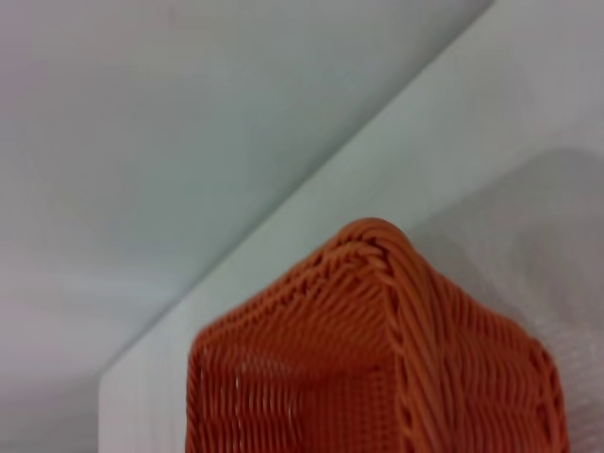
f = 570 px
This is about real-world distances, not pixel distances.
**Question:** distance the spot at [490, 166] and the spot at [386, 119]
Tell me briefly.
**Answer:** The distance is about 10cm.

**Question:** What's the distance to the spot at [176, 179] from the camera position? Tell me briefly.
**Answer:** 44cm.

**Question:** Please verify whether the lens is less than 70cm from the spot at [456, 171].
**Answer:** Yes

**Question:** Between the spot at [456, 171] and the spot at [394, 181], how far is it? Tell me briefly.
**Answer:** approx 5cm

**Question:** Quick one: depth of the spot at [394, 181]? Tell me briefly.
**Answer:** Somewhere near 36cm.

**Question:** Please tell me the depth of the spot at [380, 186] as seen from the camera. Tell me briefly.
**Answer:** I'd say 37cm.

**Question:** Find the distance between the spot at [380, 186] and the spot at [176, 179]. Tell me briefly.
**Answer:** They're about 16cm apart.

